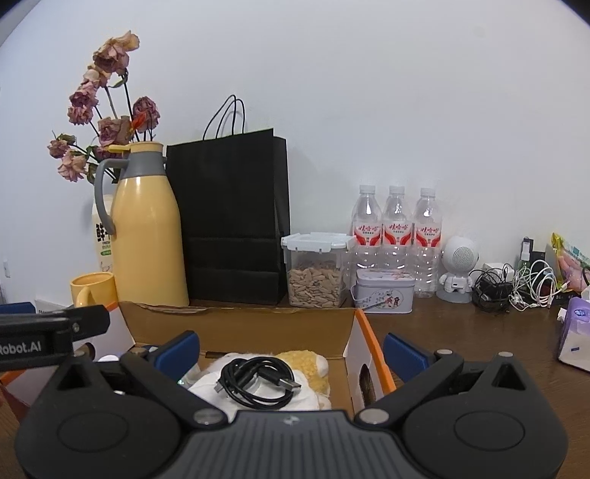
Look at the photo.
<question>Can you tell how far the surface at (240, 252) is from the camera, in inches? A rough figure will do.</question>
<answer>roughly 21 inches</answer>
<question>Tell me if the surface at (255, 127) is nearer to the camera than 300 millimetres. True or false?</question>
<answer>false</answer>
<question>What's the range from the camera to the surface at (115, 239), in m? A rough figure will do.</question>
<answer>roughly 0.41 metres</answer>
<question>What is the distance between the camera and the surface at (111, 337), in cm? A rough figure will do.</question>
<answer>roughly 30 centimetres</answer>
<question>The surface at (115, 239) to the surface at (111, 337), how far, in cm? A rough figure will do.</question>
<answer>roughly 18 centimetres</answer>
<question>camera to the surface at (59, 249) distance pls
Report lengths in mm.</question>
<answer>roughly 783 millimetres</answer>
